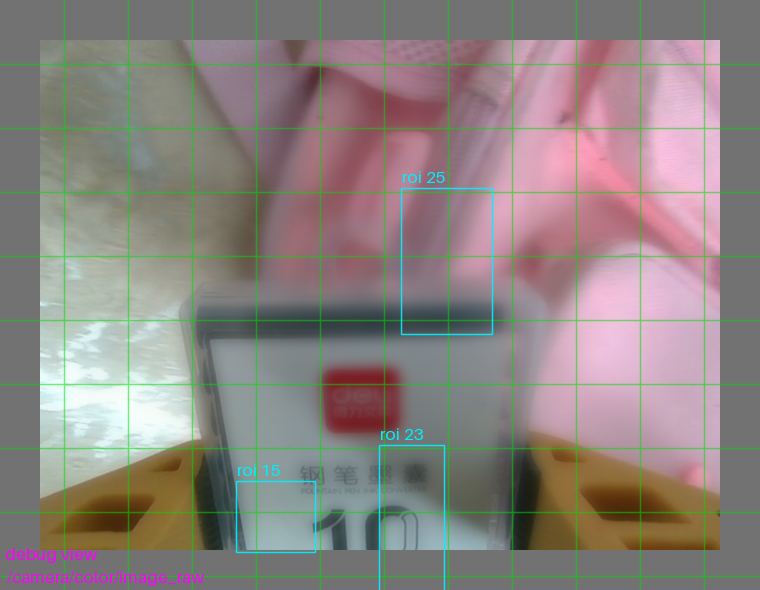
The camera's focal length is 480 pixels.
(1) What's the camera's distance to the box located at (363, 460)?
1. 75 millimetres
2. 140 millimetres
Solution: 1
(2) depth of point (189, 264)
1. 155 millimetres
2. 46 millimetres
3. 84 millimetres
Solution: 1
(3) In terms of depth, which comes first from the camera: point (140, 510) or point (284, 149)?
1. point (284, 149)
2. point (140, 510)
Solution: 2
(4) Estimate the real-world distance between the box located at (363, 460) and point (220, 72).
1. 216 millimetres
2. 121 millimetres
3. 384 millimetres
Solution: 2
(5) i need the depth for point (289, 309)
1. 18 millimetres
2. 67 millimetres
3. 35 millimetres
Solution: 2
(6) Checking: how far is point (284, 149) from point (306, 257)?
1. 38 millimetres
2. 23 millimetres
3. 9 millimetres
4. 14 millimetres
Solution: 1
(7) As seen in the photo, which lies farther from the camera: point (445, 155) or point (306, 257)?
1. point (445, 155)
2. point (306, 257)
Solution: 2
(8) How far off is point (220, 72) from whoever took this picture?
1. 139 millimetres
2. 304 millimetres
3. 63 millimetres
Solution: 1
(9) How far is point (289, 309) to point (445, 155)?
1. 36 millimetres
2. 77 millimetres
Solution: 2
